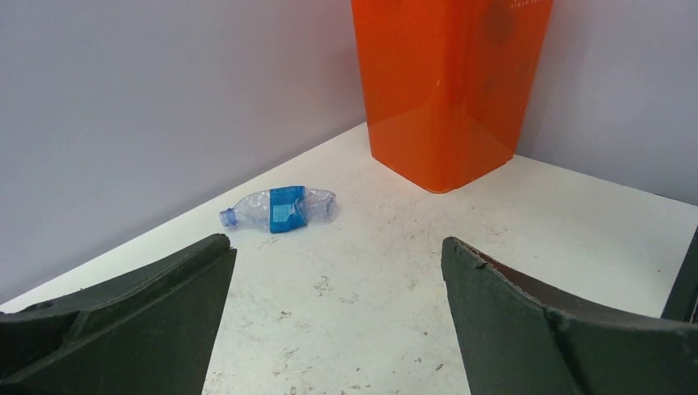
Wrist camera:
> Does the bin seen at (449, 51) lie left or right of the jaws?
The bin seen at (449, 51)? right.
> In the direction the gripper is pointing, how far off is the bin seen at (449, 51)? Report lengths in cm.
Around 40.3 centimetres to go.
